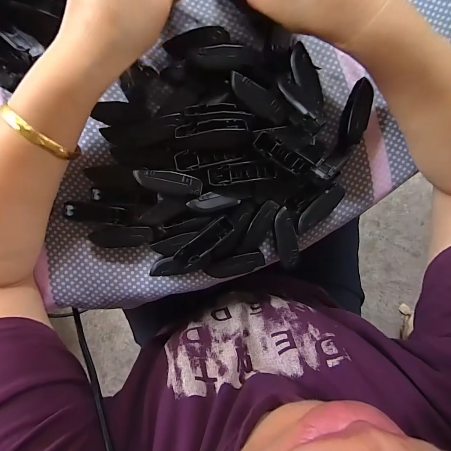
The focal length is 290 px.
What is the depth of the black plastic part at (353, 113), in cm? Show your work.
Opposite edges: (368, 80), (345, 149)
Physical size ≈ 6.4 cm
Apparent size = √((368 - 345)² + (149 - 80)²) = 73 px
Distance from the camera = focal length × physical size / apparent size = 290 × 6.4 / 73 = 25.4 cm
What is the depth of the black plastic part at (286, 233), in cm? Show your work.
Opposite edges: (282, 207), (290, 268)
Physical size ≈ 5.4 cm
Apparent size = √((290 - 282)² + (268 - 207)²) = 62 px
Distance from the camera = focal length × physical size / apparent size = 290 × 5.4 / 62 = 25.3 cm
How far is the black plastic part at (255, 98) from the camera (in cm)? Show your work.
Opposite edges: (231, 81), (286, 117)
Physical size ≈ 5.2 cm
Apparent size = √((286 - 231)² + (117 - 81)²) = 66 px
Distance from the camera = focal length × physical size / apparent size = 290 × 5.2 / 66 = 22.8 cm
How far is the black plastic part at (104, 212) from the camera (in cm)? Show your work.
Opposite edges: (63, 209), (136, 216)
Physical size ≈ 6.4 cm
Apparent size = √((136 - 63)² + (216 - 209)²) = 73 px
Distance from the camera = focal length × physical size / apparent size = 290 × 6.4 / 73 = 25.4 cm
